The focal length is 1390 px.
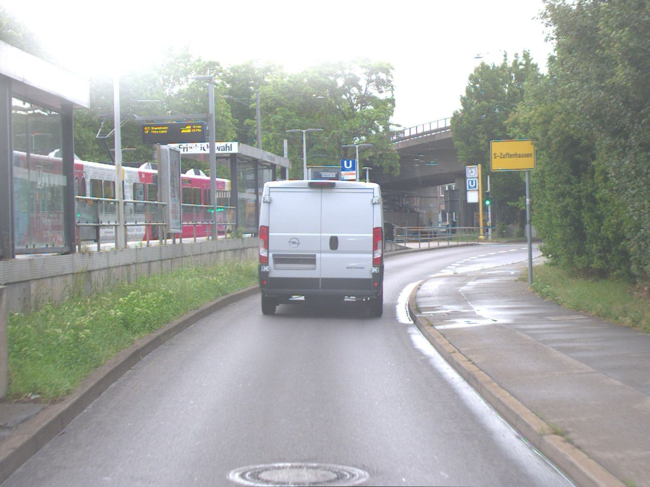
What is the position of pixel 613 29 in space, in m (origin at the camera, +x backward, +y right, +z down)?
(-17.49, 3.63, -2.68)

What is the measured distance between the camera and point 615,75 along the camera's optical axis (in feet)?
62.2

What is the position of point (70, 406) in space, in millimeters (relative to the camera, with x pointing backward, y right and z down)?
(-10576, -1928, 1229)

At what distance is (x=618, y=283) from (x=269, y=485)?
1746 centimetres

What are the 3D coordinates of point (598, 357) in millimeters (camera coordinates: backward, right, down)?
(-14203, 2796, 1159)

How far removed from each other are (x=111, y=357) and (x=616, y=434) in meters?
5.55

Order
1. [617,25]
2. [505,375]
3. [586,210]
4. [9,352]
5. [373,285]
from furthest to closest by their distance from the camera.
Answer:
[586,210]
[373,285]
[617,25]
[505,375]
[9,352]

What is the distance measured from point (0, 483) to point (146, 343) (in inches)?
312

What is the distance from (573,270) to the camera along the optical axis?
29208 mm

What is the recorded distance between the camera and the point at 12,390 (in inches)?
413

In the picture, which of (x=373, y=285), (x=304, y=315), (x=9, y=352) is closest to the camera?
(x=9, y=352)

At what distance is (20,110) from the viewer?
1801 cm

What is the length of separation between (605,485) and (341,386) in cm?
563

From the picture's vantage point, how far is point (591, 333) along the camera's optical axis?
17.0 meters

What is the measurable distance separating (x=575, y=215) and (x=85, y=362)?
16.1 metres

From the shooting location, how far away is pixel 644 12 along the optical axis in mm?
18392

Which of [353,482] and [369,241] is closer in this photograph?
[353,482]

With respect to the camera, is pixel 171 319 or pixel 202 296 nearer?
pixel 171 319

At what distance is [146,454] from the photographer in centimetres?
918

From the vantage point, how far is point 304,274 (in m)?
21.8

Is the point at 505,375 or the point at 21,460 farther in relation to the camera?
the point at 505,375

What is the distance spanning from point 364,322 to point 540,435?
12.3 m

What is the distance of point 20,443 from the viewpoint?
8.83 meters
